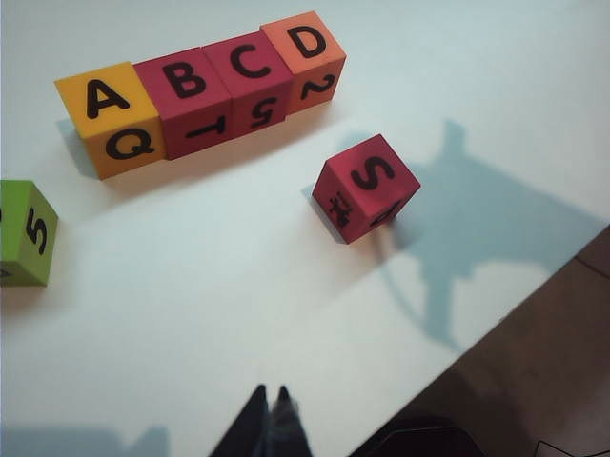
**Question:** Camera-to-spot at pixel <280, 345> range (mm)?
**Answer:** 292 mm

**Question:** What's the depth to the spot at pixel <517, 165> (mm)?
**Answer:** 398 mm

**Question:** Find the distance between the spot at pixel <421, 179> and the camera. In mm, please.
**Answer:** 371 mm

**Question:** What's the camera-distance offset of the spot at pixel <579, 261> beyond the spot at pixel <51, 251> (mm)?
**Answer:** 866 mm

**Question:** Which is nearer to us in this shot, the spot at pixel <416, 151> or the spot at pixel <19, 277>?
**Answer:** the spot at pixel <19, 277>

